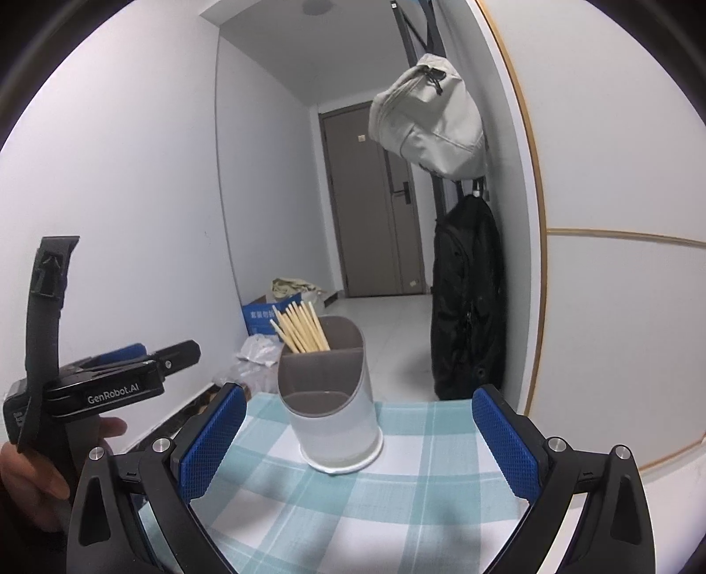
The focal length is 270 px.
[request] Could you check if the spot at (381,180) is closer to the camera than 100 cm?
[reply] no
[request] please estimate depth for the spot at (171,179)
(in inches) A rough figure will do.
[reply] 38 in or so.
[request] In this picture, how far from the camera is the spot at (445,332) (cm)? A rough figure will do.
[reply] The depth is 52 cm.
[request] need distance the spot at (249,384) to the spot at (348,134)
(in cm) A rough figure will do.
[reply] That's roughly 244 cm.
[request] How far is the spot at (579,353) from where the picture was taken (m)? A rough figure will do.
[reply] I'd estimate 0.31 m.
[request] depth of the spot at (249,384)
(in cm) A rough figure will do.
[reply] The spot at (249,384) sits about 113 cm away.
